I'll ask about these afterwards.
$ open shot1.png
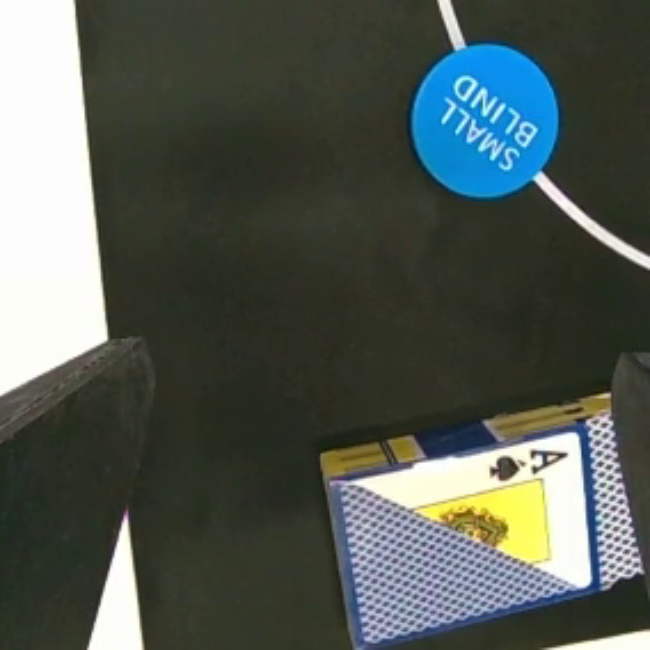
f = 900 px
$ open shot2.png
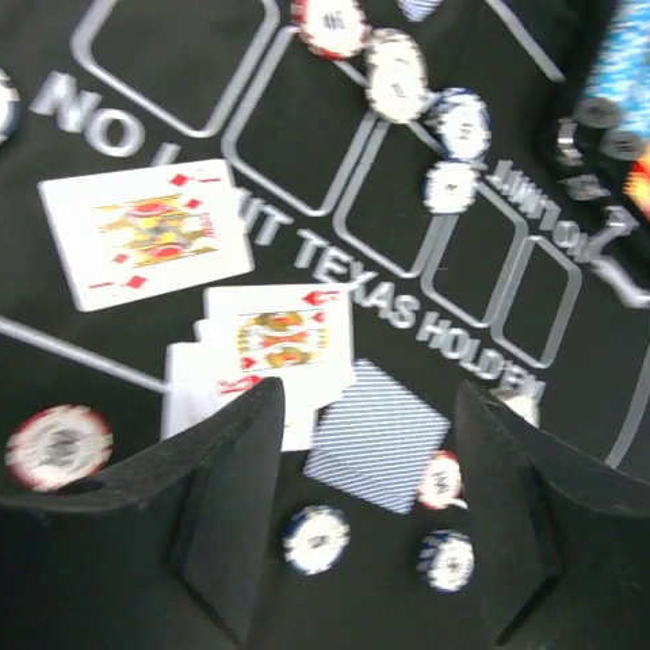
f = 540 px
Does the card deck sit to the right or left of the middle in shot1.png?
right

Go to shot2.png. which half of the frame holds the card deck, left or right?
left

